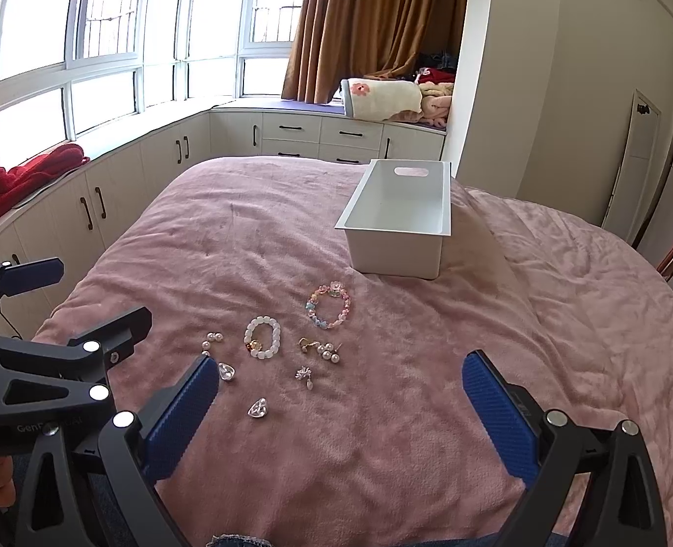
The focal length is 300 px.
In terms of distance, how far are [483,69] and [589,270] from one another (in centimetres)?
100.1

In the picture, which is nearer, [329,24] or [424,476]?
[424,476]

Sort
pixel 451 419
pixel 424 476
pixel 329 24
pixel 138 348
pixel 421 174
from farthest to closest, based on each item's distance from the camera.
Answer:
pixel 329 24
pixel 421 174
pixel 138 348
pixel 451 419
pixel 424 476

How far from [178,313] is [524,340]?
19.84 inches

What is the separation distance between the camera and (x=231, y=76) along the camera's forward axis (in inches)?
75.97

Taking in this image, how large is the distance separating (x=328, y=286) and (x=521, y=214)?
73.8 centimetres

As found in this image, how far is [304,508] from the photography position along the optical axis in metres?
0.233

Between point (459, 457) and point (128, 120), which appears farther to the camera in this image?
point (128, 120)

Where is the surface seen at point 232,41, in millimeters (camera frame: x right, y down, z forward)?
(-824, -1804, 1737)

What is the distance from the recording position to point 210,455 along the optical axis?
10.41 inches

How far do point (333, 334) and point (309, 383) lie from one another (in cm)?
8.7

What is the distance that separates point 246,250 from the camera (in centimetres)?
53.8

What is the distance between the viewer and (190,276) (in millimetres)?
464

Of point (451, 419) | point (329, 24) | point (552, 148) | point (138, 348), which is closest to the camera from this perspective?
point (451, 419)

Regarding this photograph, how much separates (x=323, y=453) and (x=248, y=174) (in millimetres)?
696

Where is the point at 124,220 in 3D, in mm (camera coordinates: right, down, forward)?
(-891, -216, 1025)

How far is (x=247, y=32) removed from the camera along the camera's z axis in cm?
166.4

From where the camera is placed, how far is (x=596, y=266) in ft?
2.116

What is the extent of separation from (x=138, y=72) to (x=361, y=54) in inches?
62.16

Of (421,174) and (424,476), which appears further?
(421,174)

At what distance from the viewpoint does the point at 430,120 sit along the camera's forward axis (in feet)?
5.066

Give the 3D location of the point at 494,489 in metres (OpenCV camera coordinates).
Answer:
(0.171, 0.239, 0.234)

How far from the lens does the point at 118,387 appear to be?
0.295 metres
